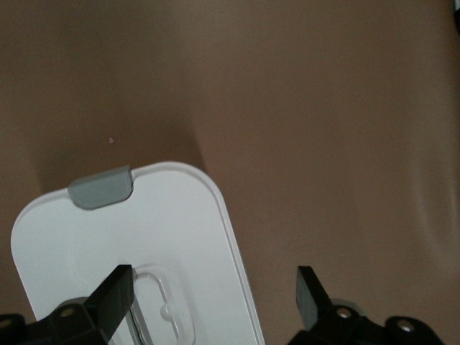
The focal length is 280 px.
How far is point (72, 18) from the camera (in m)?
0.41
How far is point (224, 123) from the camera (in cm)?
43.6
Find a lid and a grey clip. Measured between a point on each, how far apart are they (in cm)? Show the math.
Lid: pixel (166, 215), depth ≈ 29.7 cm
Grey clip: pixel (100, 187), depth ≈ 28.2 cm
Gap across the image ≈ 7.0 cm
Depth gap = 29.7 − 28.2 = 1.5 cm
Distance = √(gap across the image² + depth gap²) = √(7.0² + 1.5²) = 7.2 cm
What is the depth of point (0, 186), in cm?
42.4
